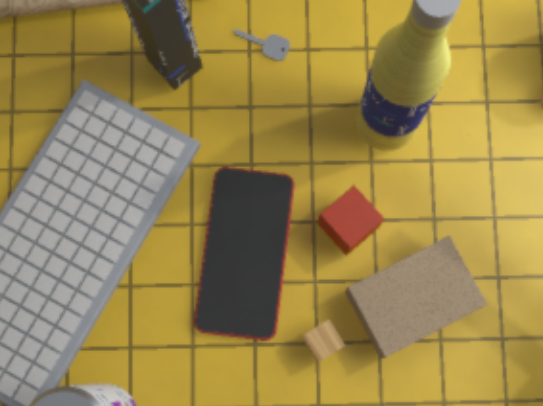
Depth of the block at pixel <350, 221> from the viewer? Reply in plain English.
24.7 inches, roughly.
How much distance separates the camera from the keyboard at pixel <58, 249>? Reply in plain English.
25.6 inches from the camera.
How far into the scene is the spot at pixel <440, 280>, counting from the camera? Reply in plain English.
Roughly 24.4 inches.
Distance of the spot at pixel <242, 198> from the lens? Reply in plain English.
The depth is 26.4 inches.
